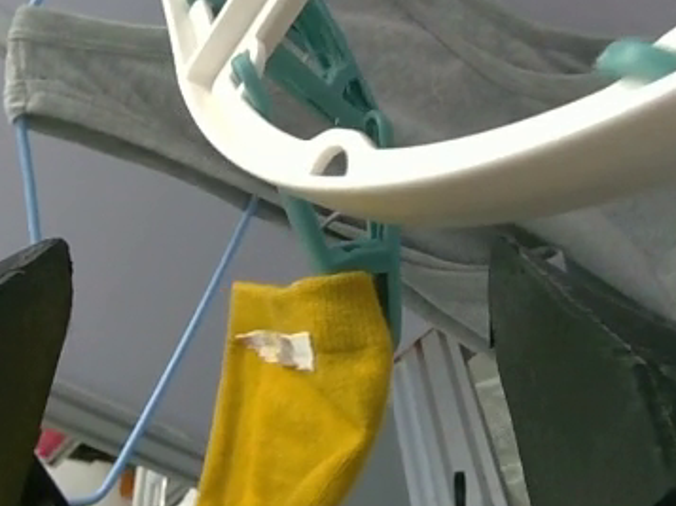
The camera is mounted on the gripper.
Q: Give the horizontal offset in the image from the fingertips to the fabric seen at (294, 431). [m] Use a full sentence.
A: The TCP must translate sideways to align with the fabric seen at (294, 431), by 0.003 meters to the right.
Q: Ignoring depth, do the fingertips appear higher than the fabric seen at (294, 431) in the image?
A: Yes.
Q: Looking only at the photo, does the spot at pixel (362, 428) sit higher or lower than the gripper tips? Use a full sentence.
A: In the photo, the spot at pixel (362, 428) appears lower than the gripper tips.
